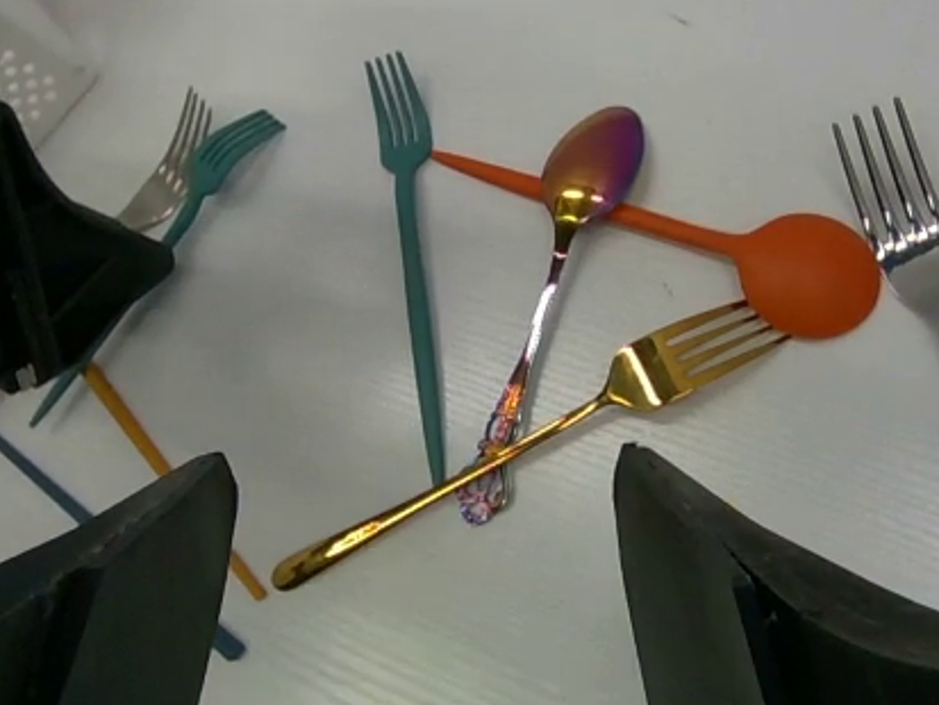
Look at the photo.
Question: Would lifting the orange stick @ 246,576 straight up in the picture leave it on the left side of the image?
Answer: yes

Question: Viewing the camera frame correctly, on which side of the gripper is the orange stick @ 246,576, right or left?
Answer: left

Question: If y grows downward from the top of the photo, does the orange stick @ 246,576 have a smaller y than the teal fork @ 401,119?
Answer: no

